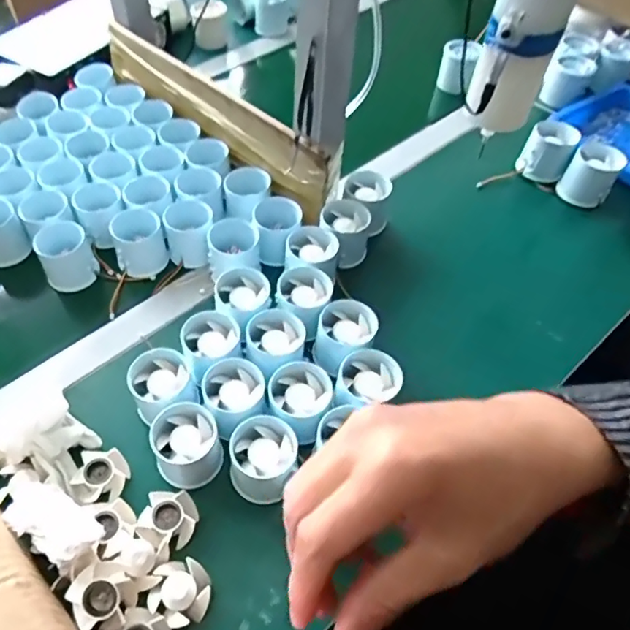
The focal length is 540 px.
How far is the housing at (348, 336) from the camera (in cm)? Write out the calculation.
Edges: (312, 361), (367, 306)
True size ≈ 7.1 cm
Size in pixels = √((367 - 312)² + (361 - 306)²) = 78 px
Distance from the camera = focal length · true size / size in pixels = 540 · 7.1 / 78 = 49.2 cm
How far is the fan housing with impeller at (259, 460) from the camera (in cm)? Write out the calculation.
Edges: (263, 414), (263, 505)
True size ≈ 7.2 cm
Size in pixels = 505 - 414 = 91 px
Distance from the camera = focal length · true size / size in pixels = 540 · 7.2 / 91 = 42.7 cm
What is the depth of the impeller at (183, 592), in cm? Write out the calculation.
Edges: (186, 557), (186, 626)
True size ≈ 4.9 cm
Size in pixels = 626 - 557 = 69 px
Distance from the camera = focal length · true size / size in pixels = 540 · 4.9 / 69 = 38.3 cm
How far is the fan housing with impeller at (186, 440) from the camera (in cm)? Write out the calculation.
Edges: (186, 401), (186, 490)
True size ≈ 7.1 cm
Size in pixels = 490 - 401 = 89 px
Distance from the camera = focal length · true size / size in pixels = 540 · 7.1 / 89 = 43.1 cm
